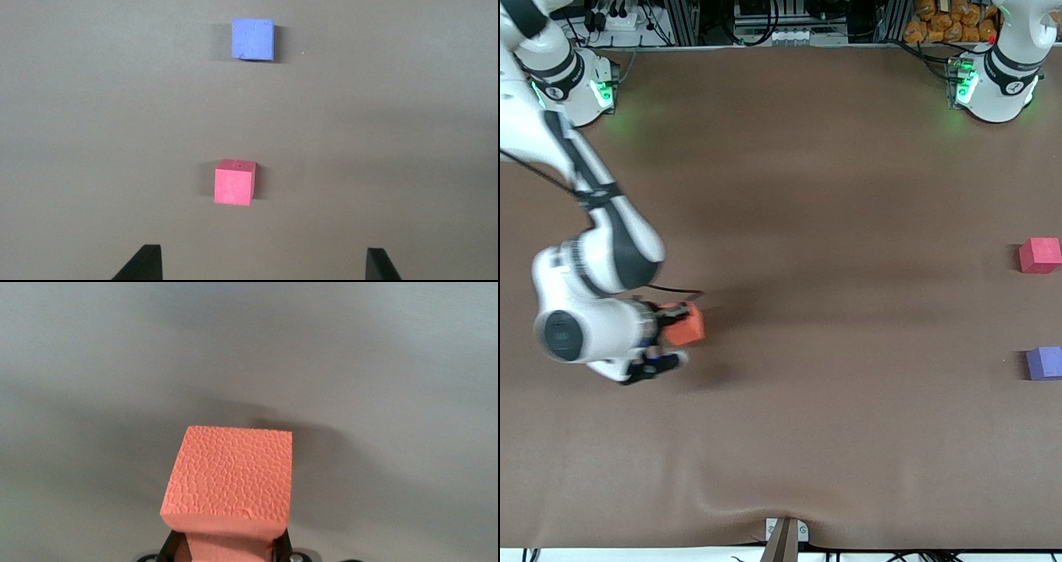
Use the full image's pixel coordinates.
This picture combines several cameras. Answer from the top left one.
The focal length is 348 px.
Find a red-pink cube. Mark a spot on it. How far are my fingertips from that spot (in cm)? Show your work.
Where the fingertips would meet: at (264, 267), depth ≈ 16.4 cm
Red-pink cube: at (236, 182), depth ≈ 57.0 cm
Forward = object depth - fingertip depth = 57.0 - 16.4 = 40.6 cm
Right of the fingertips ≈ -7.1 cm
Down from the fingertips ≈ 1.4 cm
Distance = √(forward² + right² + down²) = √(40.6² + (-7.1)² + 1.4²) = 41.2 cm
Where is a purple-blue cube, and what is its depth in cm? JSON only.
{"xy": [252, 39], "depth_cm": 52.4}
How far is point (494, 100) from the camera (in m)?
0.595
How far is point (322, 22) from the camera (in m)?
0.573
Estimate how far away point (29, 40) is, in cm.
58.4
